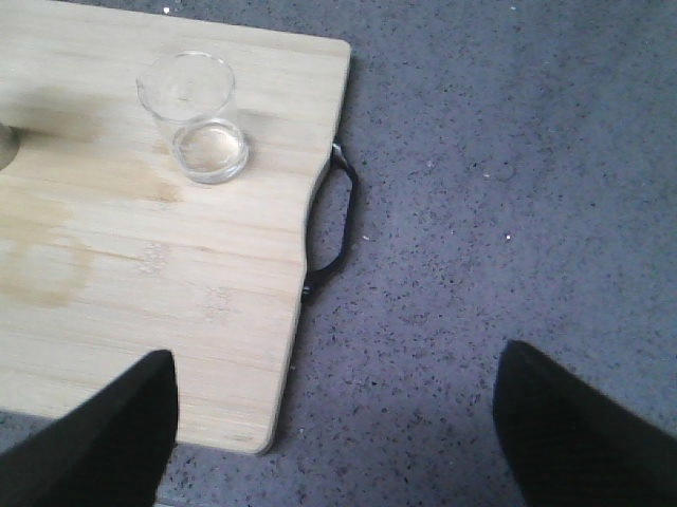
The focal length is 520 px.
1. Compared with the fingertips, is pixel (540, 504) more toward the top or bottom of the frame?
bottom
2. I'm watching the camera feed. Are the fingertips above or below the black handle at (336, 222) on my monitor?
below
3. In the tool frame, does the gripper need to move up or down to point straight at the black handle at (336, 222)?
down
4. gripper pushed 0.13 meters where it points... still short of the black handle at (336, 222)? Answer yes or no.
yes
